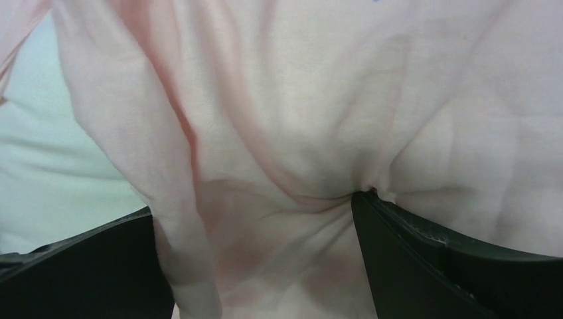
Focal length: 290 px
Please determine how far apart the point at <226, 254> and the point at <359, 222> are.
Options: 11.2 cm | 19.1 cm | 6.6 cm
6.6 cm

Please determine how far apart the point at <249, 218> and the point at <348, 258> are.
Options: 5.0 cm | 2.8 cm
5.0 cm

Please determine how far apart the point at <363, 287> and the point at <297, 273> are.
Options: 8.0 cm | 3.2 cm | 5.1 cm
3.2 cm

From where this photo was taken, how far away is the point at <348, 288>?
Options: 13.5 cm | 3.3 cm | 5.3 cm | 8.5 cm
13.5 cm

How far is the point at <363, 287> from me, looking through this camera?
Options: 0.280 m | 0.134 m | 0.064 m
0.134 m

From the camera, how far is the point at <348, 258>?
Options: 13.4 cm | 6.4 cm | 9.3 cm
13.4 cm

